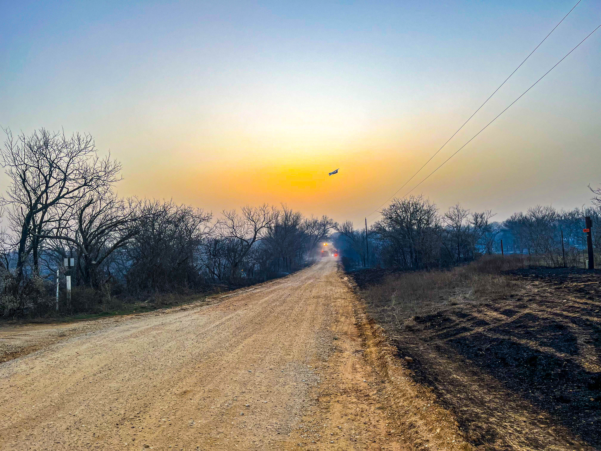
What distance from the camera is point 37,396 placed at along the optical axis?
18.0ft

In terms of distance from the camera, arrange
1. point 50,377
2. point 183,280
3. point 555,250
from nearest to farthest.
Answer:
point 50,377
point 555,250
point 183,280

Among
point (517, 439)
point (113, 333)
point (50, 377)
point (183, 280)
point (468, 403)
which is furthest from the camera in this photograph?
point (183, 280)

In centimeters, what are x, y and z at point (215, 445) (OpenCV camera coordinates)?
(-96, 248, 402)

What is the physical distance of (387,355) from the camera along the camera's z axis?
24.8 ft

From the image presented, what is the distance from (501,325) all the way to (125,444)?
25.6 feet

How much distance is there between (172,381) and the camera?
20.0ft

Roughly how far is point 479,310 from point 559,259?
11.8m

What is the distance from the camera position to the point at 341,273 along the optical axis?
41.2 m

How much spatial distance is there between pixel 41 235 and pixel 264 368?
14924mm

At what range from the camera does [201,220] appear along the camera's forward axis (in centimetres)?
2797

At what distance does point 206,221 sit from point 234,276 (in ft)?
18.5

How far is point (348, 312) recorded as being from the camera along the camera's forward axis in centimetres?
1396

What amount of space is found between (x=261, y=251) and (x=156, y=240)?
2550cm

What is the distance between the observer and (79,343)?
9.10 m

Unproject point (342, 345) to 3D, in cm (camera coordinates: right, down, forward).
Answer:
(103, 297, 885)

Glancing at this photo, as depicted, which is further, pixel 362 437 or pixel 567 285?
pixel 567 285

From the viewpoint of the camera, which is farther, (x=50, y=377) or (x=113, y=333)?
(x=113, y=333)

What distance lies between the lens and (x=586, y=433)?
372cm

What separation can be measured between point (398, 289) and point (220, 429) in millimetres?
15109

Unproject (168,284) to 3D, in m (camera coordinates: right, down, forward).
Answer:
(-8.18, 3.68, 22.11)

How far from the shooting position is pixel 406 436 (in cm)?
427

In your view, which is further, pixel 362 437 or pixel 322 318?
pixel 322 318
